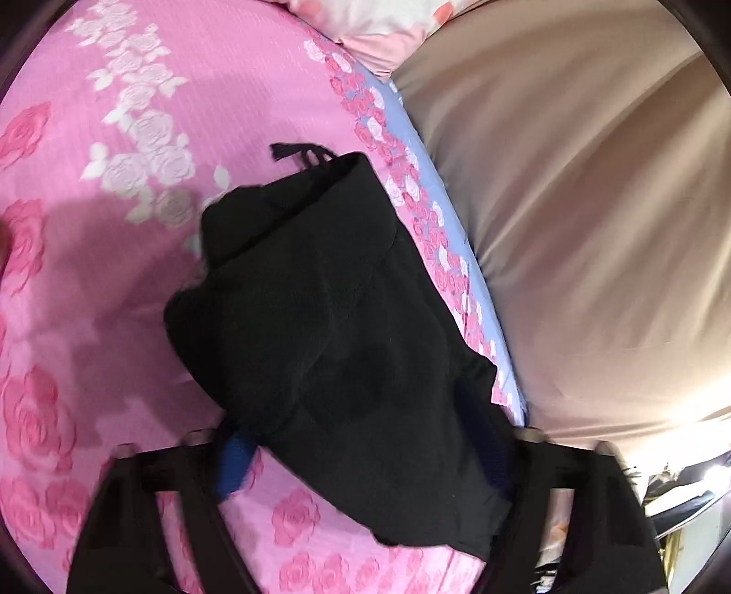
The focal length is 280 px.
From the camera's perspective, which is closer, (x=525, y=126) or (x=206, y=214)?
(x=206, y=214)

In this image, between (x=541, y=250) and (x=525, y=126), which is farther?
(x=541, y=250)

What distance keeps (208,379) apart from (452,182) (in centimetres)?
48.1

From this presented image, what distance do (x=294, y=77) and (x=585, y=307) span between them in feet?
1.764

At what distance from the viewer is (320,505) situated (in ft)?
0.466

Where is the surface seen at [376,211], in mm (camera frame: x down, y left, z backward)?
(-65, -6, -188)

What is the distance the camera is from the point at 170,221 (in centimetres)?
10.3

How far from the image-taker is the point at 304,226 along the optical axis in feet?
0.473

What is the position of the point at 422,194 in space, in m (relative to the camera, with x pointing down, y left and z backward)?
(-0.154, -0.077, -0.366)

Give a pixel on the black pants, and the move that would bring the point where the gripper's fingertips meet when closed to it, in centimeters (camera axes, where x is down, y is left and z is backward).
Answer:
(319, 320), offset (-2.8, 2.2, 0.1)

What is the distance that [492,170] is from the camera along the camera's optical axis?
0.388 metres

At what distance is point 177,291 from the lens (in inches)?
4.08

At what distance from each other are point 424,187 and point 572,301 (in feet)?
1.073

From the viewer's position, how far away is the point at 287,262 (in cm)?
13.0

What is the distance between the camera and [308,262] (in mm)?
138

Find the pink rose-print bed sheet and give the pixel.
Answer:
(92, 320)

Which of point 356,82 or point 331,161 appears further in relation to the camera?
point 356,82

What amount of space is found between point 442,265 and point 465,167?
0.637 feet

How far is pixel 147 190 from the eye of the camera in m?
0.092
